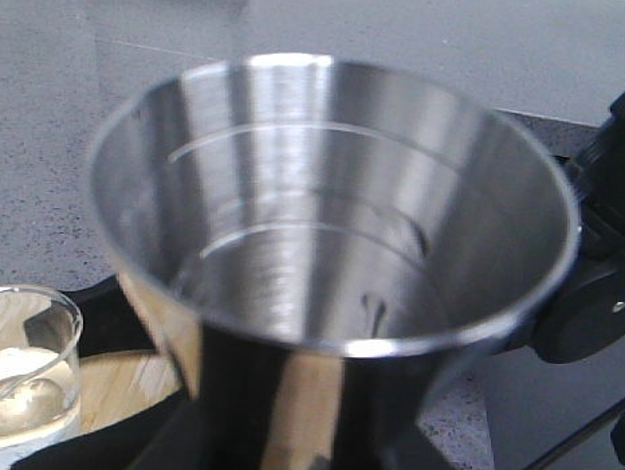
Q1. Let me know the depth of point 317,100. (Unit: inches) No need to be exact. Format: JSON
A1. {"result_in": 4}

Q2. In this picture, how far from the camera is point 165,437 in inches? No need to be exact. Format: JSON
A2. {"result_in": 3}

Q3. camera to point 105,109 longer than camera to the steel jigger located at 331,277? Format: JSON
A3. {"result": true}

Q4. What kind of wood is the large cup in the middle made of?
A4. It's shiny metal, not wood.

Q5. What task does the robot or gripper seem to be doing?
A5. Handling a metal cup, perhaps to pour

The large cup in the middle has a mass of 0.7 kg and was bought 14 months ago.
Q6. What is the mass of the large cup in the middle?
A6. The large cup has a mass of 0.7 kg.

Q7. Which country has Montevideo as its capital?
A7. Uruguay

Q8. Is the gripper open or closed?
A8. It isn't clear, because the large cup hides much of the gripper.

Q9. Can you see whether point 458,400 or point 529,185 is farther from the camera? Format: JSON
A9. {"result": "point 458,400"}

